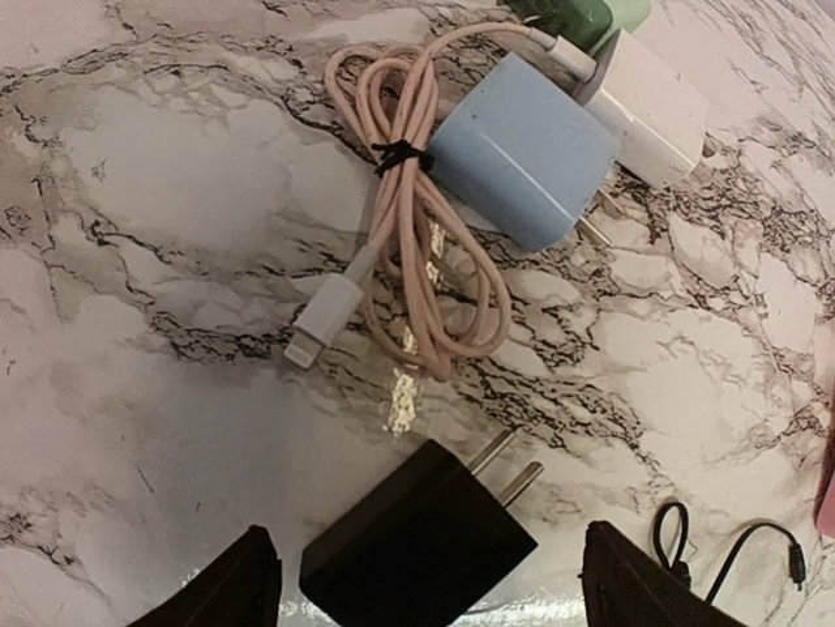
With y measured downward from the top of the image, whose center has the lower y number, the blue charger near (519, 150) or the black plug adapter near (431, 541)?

the blue charger

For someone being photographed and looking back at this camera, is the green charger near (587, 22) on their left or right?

left

